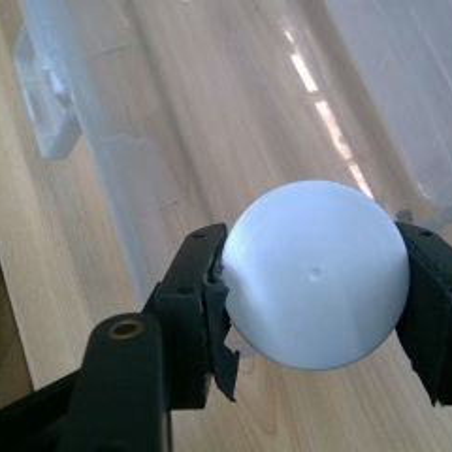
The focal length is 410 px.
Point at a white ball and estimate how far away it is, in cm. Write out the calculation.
Position in the image: (315, 255)
Edges: (315, 181), (315, 368)
Apparent span = 368 - 181 = 187 px
Actual span ≈ 4.0 cm
Distance from the camera = focal length × actual span / apparent span = 410 × 4.0 / 187 = 8.8 cm
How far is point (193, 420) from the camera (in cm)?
23.5
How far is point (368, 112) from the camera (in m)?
0.29
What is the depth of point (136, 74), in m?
0.28
